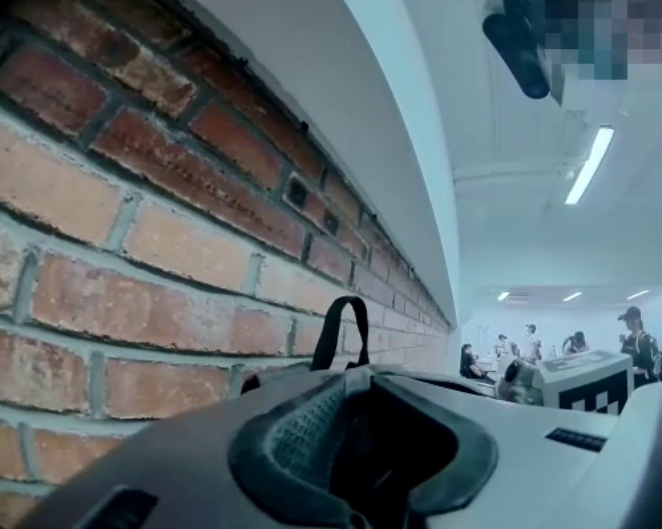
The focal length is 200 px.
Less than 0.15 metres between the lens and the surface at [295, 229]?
no

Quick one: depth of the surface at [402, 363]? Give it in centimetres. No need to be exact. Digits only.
60

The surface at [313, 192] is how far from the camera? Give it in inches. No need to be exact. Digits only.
11

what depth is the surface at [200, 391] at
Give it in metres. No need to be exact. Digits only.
0.14

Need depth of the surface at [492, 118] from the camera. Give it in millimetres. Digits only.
1224

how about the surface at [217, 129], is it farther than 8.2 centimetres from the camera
yes

